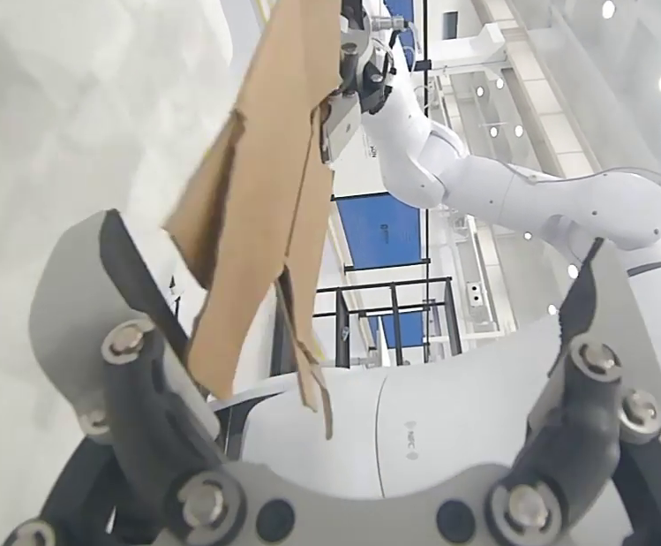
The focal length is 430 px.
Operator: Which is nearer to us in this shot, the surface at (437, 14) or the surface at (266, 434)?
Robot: surface at (266, 434)
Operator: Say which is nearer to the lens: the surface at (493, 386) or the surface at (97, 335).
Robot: surface at (97, 335)
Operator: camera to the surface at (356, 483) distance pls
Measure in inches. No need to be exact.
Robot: 18
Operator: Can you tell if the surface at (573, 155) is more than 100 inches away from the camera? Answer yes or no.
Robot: yes
